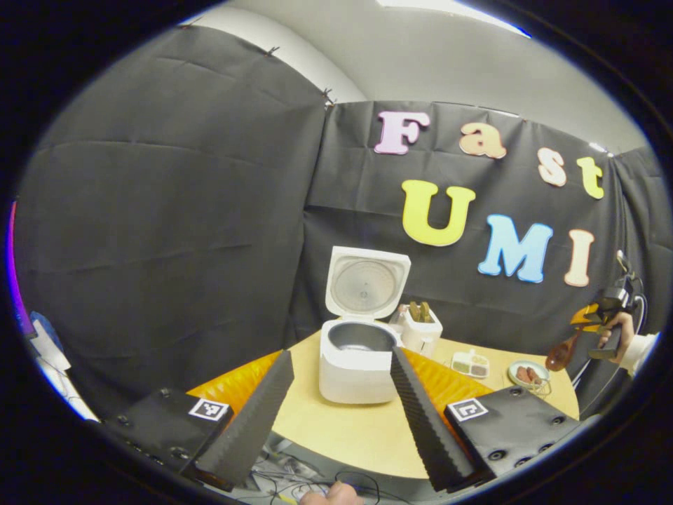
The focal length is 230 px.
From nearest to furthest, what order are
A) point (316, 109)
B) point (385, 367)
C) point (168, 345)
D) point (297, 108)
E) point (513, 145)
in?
1. point (385, 367)
2. point (168, 345)
3. point (513, 145)
4. point (297, 108)
5. point (316, 109)

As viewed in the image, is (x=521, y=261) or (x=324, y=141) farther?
(x=324, y=141)

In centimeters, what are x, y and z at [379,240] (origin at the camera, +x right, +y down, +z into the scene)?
(22.0, -6.7, 112.4)

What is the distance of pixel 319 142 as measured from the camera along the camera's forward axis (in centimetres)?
127.3

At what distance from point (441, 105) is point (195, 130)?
1.308 metres

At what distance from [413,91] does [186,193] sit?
291.6 centimetres

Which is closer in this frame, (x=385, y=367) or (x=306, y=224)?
(x=385, y=367)

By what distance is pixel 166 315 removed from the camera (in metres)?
0.611

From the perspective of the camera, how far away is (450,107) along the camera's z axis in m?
0.935

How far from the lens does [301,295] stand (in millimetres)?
1293

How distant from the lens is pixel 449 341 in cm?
89.8

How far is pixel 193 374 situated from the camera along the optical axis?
693mm

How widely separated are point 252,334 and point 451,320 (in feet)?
3.335

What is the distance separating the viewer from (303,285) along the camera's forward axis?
4.228 ft

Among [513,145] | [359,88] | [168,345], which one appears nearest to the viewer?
[168,345]

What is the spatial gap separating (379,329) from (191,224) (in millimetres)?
785

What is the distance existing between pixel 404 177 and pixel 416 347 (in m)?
0.919

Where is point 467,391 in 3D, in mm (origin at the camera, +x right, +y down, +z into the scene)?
(60, 73, 71)

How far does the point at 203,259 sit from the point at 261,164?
54.5 cm

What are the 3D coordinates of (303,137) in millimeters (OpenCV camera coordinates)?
(-197, -760, 1132)

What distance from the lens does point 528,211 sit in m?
0.783

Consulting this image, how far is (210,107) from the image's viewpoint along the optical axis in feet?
1.929

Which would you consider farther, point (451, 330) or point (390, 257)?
point (451, 330)
